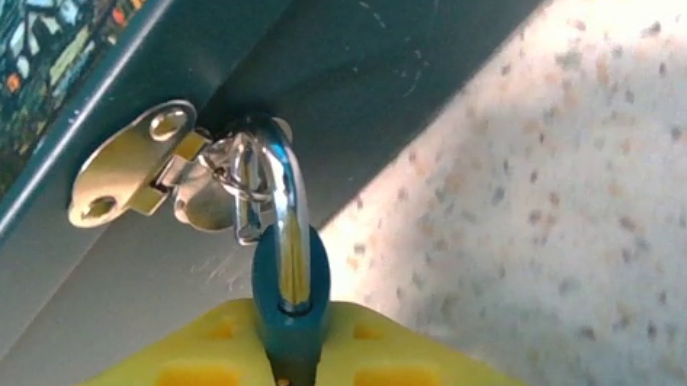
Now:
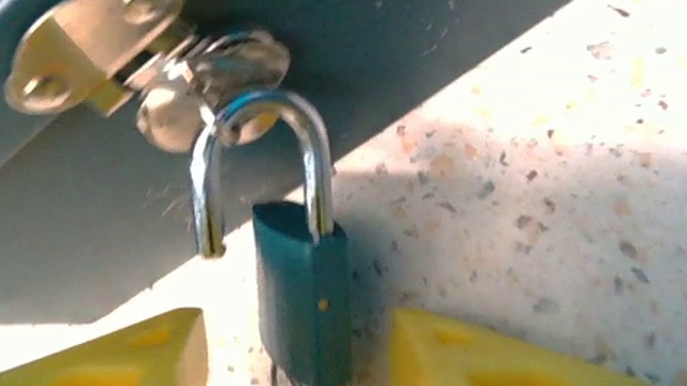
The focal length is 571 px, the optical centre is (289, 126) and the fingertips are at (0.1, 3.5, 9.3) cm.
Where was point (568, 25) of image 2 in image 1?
[537, 43]
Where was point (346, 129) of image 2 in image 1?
[351, 173]
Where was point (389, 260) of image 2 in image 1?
[426, 272]
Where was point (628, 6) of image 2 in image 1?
[583, 18]
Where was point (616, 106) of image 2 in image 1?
[591, 105]
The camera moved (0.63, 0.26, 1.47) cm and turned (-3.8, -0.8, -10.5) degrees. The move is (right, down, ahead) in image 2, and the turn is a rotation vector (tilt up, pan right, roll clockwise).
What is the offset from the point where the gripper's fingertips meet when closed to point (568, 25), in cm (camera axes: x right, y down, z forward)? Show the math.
Match in image 1: (537, 43)
Lens distortion: small
With the camera's turn undone = (537, 43) rotated by (3.8, 0.8, 10.5) degrees = (564, 52)
Disparity in y = 52 − 25 = 27 px
Pixels from centre = 52 − 126 = -74 px
Depth = (focal length × move down − pixels from centre × move ahead) ÷ disparity = (571 × 0.26 − (-74) × 1.47) ÷ 27 = (148.46 − (-108.78)) ÷ 27 = 257.24 ÷ 27 = 9.5 cm
Right of the camera = (x − centre x) × depth ÷ focal length = (568 − 289) × 9.5 ÷ 571 = 4.6 cm
Down from the camera = (y − centre y) × depth ÷ focal length = (25 − 126) × 9.5 ÷ 571 = -1.7 cm
From the fingertips = (right, down, depth) − fingertips = (4.6, -1.7, 9.5) − (0.1, 3.5, 9.3) = (4.5, -5.2, 0.2) cm
Between the fingers? no
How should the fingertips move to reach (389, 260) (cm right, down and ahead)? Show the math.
Match in image 1: (426, 272)
Lens distortion: small
With the camera's turn undone = (426, 272) rotated by (3.8, 0.8, 10.5) degrees = (407, 256)
Disparity in x = 407 − 389 = 18 px
Pixels from centre = 407 − 289 = 118 px
Depth = (focal length × move right − pixels from centre × move ahead) ÷ disparity = (571 × 0.63 − 118 × 1.47) ÷ 18 = (359.73 − 173.46) ÷ 18 = 186.27 ÷ 18 = 10.3 cm
Right of the camera = (x − centre x) × depth ÷ focal length = (389 − 289) × 10.3 ÷ 571 = 1.8 cm
Down from the camera = (y − centre y) × depth ÷ focal length = (260 − 126) × 10.3 ÷ 571 = 2.4 cm
From the fingertips = (right, down, depth) − fingertips = (1.8, 2.4, 10.3) − (0.1, 3.5, 9.3) = (1.7, -1.1, 1.0) cm
Between the fingers? maybe
